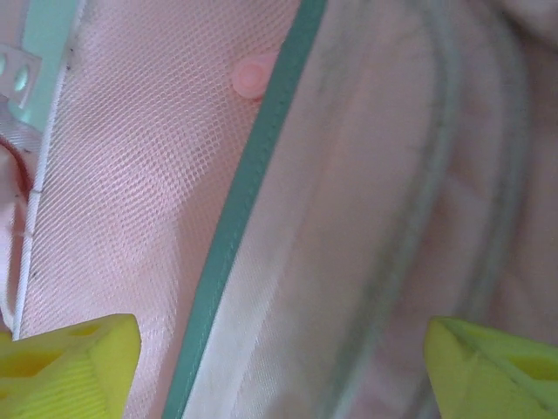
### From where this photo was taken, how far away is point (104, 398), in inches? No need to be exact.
3 inches, roughly.

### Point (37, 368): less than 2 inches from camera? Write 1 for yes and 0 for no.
0

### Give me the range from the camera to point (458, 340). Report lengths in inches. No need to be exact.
About 3 inches.

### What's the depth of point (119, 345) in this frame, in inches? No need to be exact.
Estimated at 3 inches.

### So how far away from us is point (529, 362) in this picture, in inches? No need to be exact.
Close to 3 inches.

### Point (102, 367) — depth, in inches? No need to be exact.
Approximately 3 inches.

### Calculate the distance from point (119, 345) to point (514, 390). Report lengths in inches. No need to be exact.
The distance is about 3 inches.

